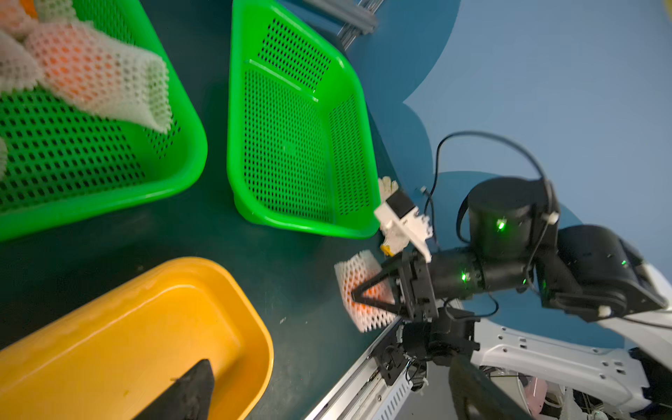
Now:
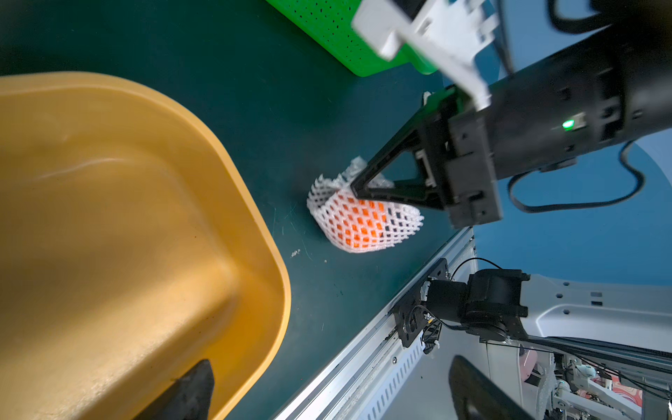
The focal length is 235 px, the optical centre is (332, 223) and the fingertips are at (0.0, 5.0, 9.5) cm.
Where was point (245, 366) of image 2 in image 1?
[249, 396]
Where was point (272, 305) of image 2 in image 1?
[264, 356]
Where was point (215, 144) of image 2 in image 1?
[225, 274]
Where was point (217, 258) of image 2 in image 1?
[230, 333]
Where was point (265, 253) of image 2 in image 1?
[254, 324]
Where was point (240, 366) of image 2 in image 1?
[246, 397]
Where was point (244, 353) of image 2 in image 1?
[248, 390]
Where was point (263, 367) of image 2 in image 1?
[257, 397]
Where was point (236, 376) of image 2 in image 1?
[243, 403]
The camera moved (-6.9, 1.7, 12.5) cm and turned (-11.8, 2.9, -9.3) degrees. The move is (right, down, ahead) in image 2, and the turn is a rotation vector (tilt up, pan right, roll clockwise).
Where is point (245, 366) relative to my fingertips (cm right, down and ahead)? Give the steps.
In image 1: (249, 396)
Lens distortion: small, but non-square pixels can throw off triangulation
Depth ≈ 15.2 cm
Right of the camera ≈ -5.6 cm
Down from the camera ≈ 8.6 cm
Offset = (right, down, depth) - fingertips = (-5.6, 8.6, 15.2) - (0.0, 5.0, 9.5) = (-5.6, 3.6, 5.7) cm
If I closed now, would that point be between the fingertips? no
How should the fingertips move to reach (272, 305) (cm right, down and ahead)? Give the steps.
In image 1: (264, 356)
Lens distortion: small
Corrected for the turn = (264, 356) rotated by (11.8, -2.9, 9.3) degrees = (242, 288)
Parallax in x = 242 - 272 = -30 px
Pixels from centre = 242 - 332 = -90 px
Depth = (focal length · move right - pixels from centre · move ahead) / parallax = (235 · (-6.9) - (-90) · 12.5) / (-30) = (-1621.5 - (-1125)) / (-30) = -496.5 / (-30) = 16.6 cm
Right of the camera ≈ -4.2 cm
Down from the camera ≈ 5.4 cm
Offset = (right, down, depth) - fingertips = (-4.2, 5.4, 16.6) - (0.0, 5.0, 9.5) = (-4.2, 0.4, 7.1) cm
If I closed now, would that point be between the fingertips? no
